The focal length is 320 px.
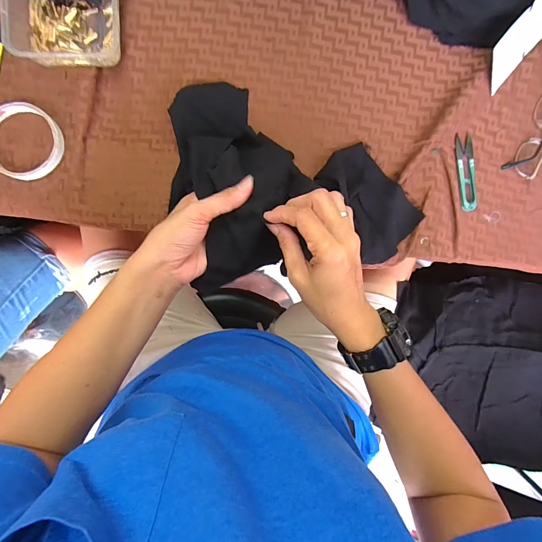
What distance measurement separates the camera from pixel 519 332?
534mm

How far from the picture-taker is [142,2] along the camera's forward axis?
39.0 cm

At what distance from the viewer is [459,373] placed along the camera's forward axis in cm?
52.0

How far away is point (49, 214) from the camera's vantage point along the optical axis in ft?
1.237

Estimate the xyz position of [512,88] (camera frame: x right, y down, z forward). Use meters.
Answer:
(0.326, -0.247, 0.427)

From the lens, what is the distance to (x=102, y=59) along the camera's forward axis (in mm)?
372

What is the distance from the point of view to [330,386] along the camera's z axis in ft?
1.528

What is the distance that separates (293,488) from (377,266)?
0.308 m

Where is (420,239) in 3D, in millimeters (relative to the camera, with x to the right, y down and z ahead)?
(200, -43, 423)

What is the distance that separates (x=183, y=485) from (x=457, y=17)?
1.906 ft

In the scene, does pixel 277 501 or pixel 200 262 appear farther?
pixel 200 262

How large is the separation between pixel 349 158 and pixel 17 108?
39.4cm

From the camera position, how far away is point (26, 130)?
1.206ft

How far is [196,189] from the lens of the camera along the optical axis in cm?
33.2

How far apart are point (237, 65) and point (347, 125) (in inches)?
6.36

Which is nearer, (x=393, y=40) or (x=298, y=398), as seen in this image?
(x=298, y=398)

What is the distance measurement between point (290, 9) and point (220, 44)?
0.335ft

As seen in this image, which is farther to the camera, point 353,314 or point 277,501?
point 353,314

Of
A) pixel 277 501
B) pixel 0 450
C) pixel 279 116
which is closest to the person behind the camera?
pixel 277 501

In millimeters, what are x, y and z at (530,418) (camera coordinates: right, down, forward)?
(435, 247, 528)

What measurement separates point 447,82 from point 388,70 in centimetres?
7.9

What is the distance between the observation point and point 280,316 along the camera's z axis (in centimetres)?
56.5

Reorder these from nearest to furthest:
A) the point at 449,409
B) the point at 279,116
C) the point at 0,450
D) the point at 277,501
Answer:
the point at 277,501 → the point at 0,450 → the point at 279,116 → the point at 449,409
